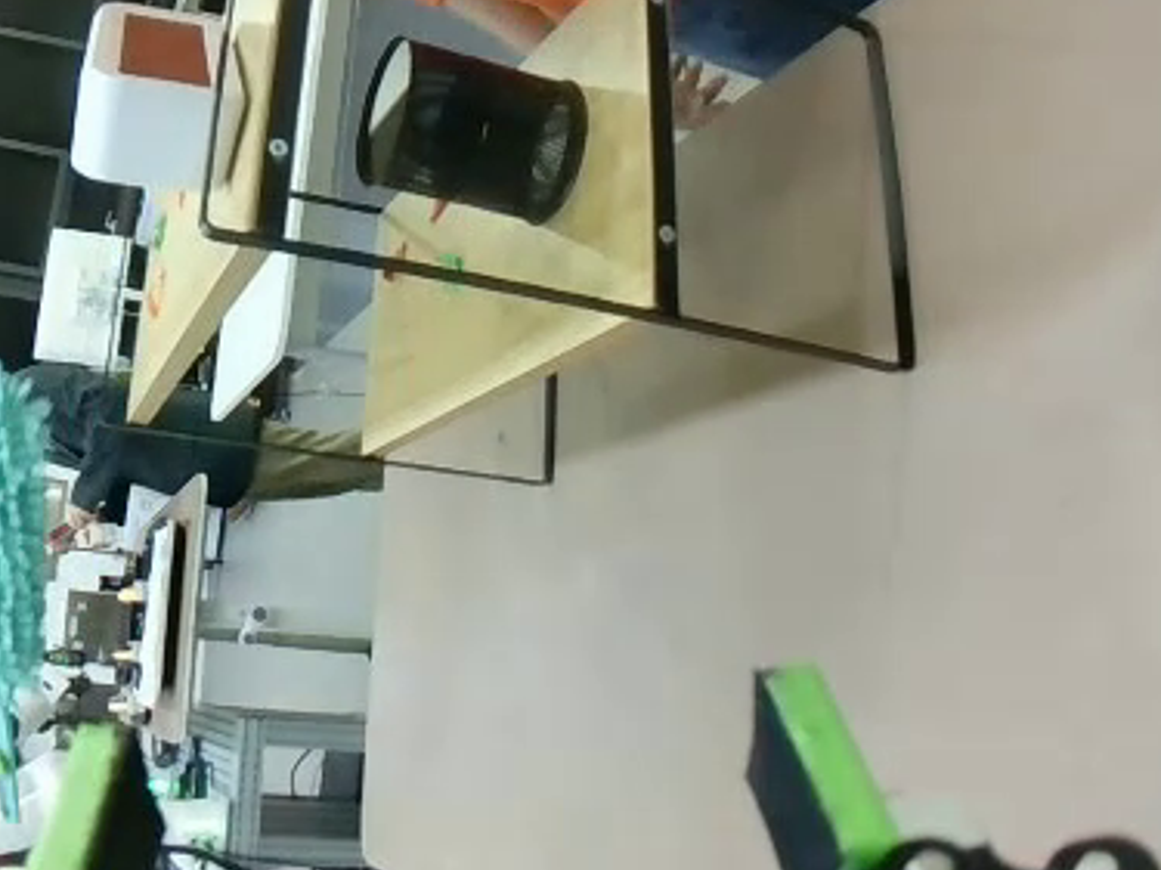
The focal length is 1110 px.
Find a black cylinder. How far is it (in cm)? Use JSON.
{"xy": [459, 128], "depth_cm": 56.0}
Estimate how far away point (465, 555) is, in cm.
102.2
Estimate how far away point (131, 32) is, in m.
0.458
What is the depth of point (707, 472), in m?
0.692
